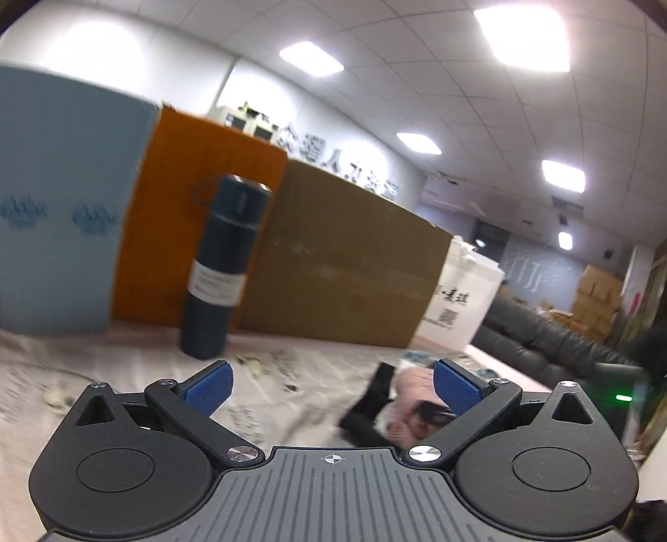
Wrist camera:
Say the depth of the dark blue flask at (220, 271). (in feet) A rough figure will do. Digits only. 1
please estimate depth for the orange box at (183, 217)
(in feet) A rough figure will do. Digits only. 1
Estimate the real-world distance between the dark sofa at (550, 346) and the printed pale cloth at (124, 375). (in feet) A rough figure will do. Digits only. 6
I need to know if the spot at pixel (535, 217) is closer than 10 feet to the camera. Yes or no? no
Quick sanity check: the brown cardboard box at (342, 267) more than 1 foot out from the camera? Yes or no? yes
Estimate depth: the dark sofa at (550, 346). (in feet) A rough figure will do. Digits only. 4
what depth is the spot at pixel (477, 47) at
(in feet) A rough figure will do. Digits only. 6
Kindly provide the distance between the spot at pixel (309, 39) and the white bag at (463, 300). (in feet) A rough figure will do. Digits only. 10
